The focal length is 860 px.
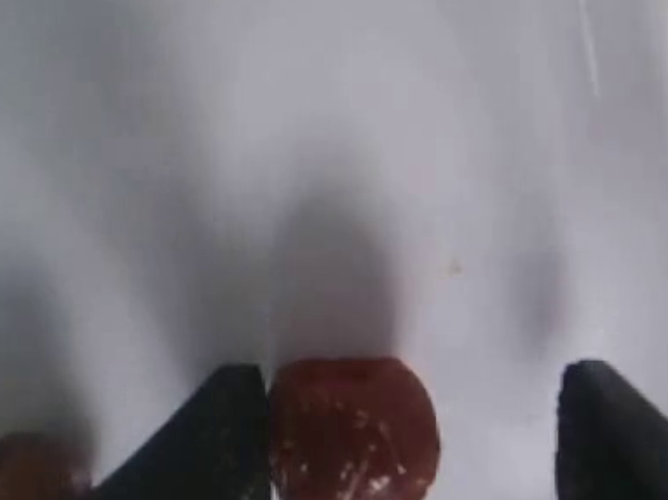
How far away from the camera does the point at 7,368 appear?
0.426 feet

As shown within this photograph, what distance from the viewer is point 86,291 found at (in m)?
0.13

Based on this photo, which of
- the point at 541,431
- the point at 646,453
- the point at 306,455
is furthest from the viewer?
the point at 541,431

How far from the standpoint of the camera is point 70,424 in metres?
0.13

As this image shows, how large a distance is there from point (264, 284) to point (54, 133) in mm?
36

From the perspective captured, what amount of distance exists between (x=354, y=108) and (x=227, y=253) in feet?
0.09

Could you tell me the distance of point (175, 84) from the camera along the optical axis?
121mm

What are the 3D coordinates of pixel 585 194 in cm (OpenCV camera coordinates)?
(3.9, -0.8, 12.9)

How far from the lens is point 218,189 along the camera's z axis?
12.5 cm

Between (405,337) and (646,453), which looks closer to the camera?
(646,453)

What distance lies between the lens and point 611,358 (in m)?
0.14

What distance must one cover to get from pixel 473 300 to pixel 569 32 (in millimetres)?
43

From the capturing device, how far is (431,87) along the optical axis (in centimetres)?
12.3

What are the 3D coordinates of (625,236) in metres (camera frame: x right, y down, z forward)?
(0.045, -0.002, 0.132)

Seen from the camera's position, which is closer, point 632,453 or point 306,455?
point 632,453

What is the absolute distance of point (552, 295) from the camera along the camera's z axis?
0.436 feet

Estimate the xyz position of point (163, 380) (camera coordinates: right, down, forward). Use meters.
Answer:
(-0.025, 0.019, 0.132)

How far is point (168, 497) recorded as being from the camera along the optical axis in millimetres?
86

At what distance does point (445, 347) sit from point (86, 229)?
0.183 ft

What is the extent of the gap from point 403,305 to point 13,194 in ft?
0.19

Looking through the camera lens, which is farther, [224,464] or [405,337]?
[405,337]

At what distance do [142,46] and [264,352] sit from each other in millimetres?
48

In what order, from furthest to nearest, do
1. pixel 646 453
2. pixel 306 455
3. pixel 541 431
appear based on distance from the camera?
pixel 541 431 > pixel 306 455 > pixel 646 453
